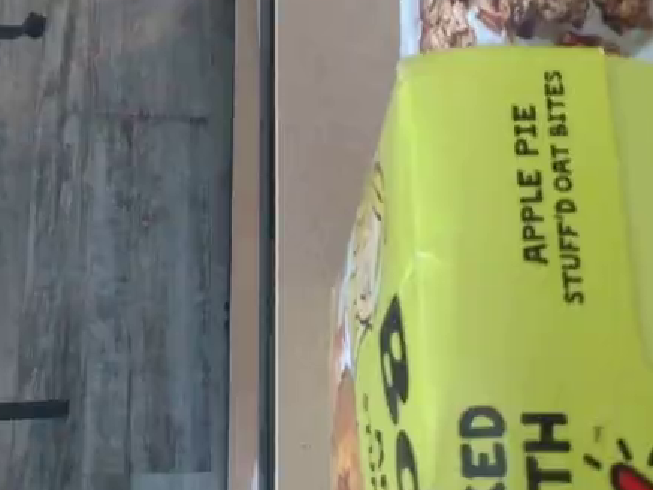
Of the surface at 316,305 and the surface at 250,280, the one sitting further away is the surface at 250,280.
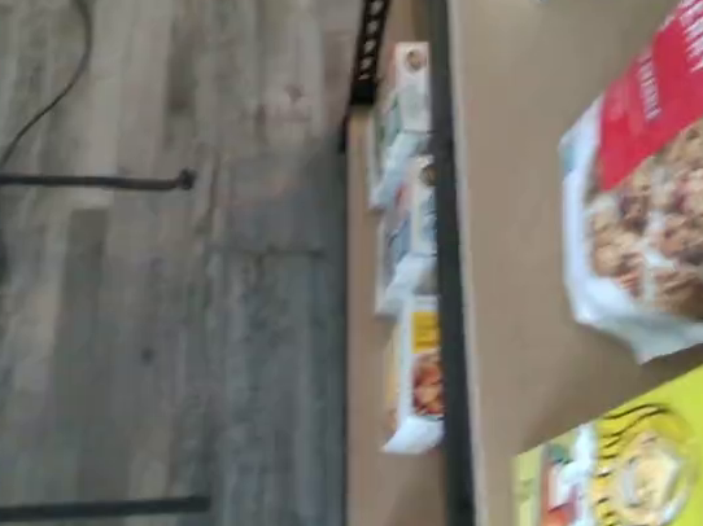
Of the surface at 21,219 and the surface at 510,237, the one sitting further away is the surface at 21,219.
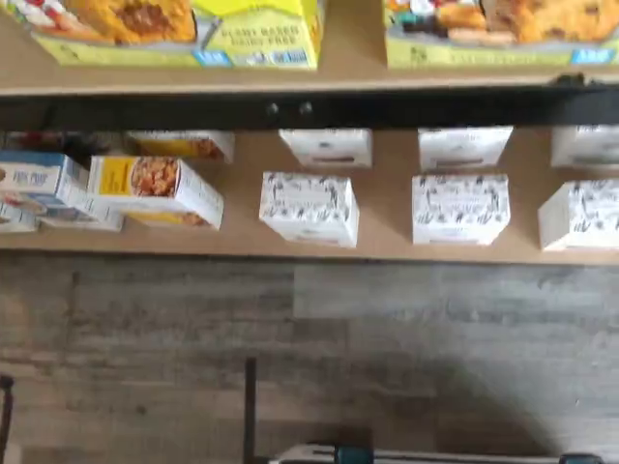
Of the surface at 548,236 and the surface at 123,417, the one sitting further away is the surface at 123,417.
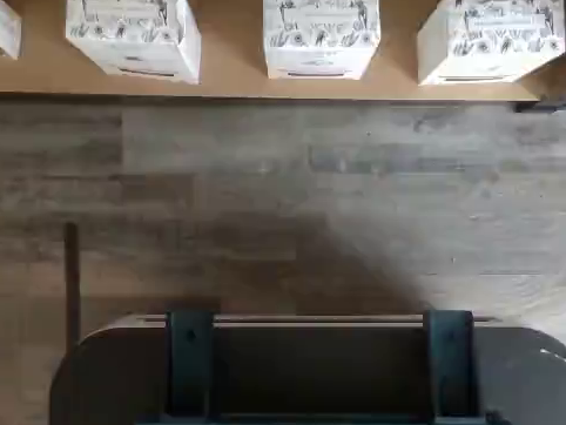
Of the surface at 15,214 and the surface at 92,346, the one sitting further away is the surface at 15,214.
